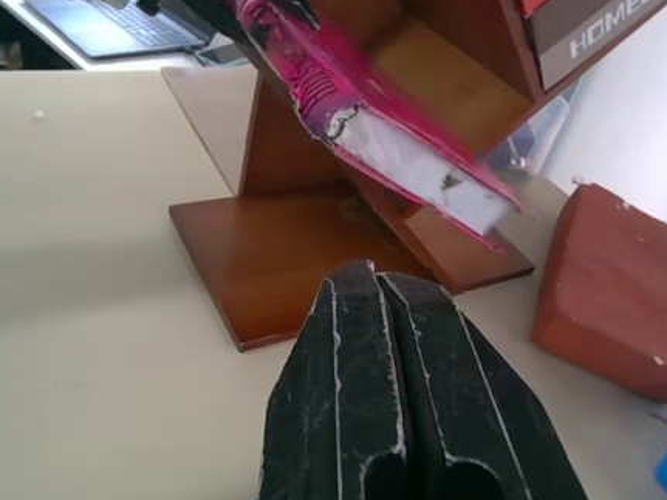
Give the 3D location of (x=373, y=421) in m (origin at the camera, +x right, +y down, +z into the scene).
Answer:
(0.004, 0.017, 0.061)

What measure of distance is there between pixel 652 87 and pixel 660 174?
118mm

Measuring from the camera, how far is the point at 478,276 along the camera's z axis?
554 mm

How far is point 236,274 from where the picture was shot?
476 mm

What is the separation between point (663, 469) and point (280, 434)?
1.475 ft

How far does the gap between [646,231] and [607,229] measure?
5.5 cm

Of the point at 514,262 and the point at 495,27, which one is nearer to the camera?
the point at 495,27

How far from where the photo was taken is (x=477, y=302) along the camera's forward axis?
0.533 metres

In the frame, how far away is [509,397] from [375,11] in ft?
1.573

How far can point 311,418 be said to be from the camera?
63 millimetres

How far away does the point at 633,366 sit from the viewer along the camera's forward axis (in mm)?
480

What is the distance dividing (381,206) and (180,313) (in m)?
0.168

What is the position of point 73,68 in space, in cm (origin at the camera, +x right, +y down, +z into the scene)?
(-44.5, -31.1, 102.7)

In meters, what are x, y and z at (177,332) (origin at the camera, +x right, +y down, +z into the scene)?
(-0.109, 0.057, 0.429)

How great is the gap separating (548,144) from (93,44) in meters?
0.805

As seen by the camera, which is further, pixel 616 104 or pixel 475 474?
pixel 616 104

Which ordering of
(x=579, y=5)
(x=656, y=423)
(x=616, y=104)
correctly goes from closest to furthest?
(x=579, y=5) < (x=656, y=423) < (x=616, y=104)

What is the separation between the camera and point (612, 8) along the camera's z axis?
378 mm

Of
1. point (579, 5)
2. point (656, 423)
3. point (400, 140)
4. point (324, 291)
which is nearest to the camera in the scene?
point (324, 291)

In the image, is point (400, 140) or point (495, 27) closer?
point (400, 140)

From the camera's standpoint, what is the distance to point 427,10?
455mm

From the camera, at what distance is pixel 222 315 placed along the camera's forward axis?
446 millimetres

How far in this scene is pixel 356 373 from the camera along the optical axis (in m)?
0.066
